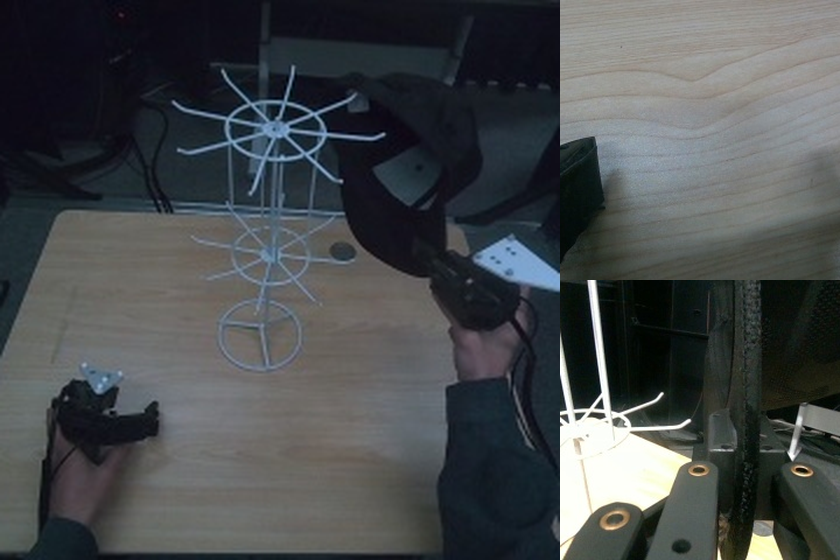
Question: The rack located at (574, 426) or the surface at (816, 461): which one is farther away from the camera?
[A] the surface at (816, 461)
[B] the rack located at (574, 426)
Answer: A

Question: The surface at (784, 471) or the surface at (820, 406): which one is farther away from the camera?
[A] the surface at (784, 471)
[B] the surface at (820, 406)
Answer: B

Question: The surface at (639, 465) or the surface at (675, 525): which one is farther away from the camera?
[A] the surface at (639, 465)
[B] the surface at (675, 525)
Answer: A

Question: The surface at (624, 473) or the surface at (811, 435): which one is farther away from the camera?
[A] the surface at (811, 435)
[B] the surface at (624, 473)
Answer: A

Question: Give me the direct distance from the surface at (816, 461) to the rack located at (574, 426).
[A] 265.4 cm
[B] 171.2 cm
[C] 110.5 cm
[D] 71.3 cm
Answer: B

Question: How far would I have to move to get from the surface at (820, 406) to the surface at (811, 435) in a straight line?
[A] 37.3 cm
[B] 22.3 cm
Answer: A

